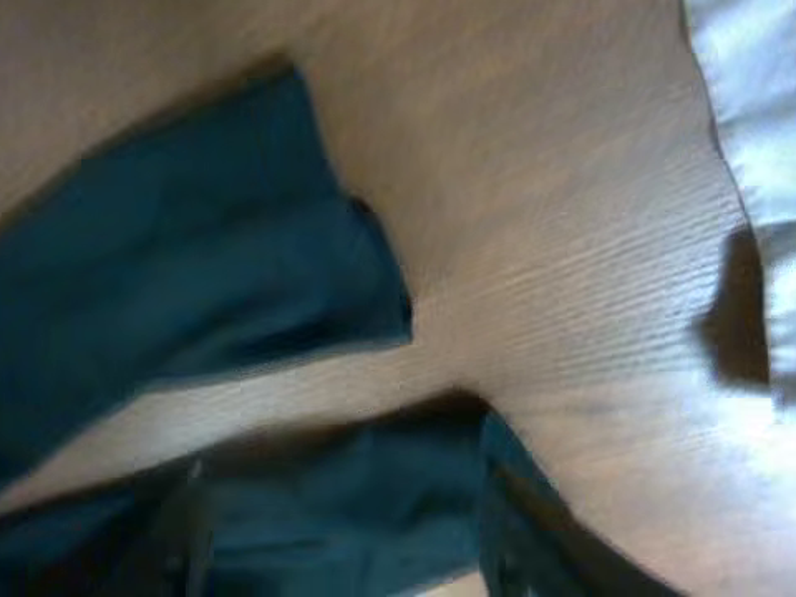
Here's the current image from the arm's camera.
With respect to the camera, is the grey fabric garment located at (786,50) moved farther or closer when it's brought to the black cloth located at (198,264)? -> farther
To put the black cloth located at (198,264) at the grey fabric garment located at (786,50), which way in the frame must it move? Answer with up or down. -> up
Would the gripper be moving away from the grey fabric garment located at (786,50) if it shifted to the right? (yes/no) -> no
